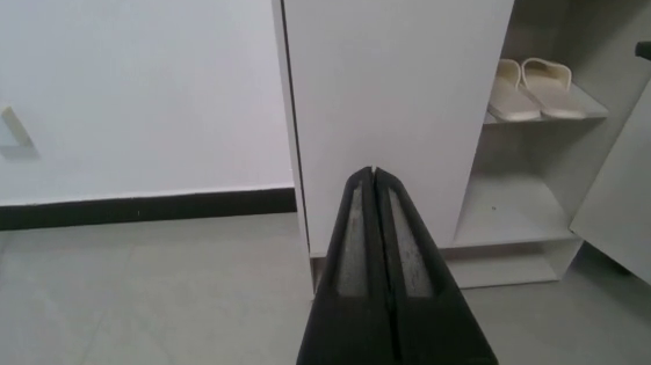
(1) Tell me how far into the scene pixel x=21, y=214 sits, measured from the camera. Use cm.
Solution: It's 84.8 centimetres away.
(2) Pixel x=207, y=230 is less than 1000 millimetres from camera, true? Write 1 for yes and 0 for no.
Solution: 1
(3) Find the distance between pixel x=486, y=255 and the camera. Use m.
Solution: Maybe 0.778 metres.
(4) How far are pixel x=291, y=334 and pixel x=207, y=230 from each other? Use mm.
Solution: That's roughly 324 millimetres.
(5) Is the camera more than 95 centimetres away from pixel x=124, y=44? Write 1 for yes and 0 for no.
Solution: 0
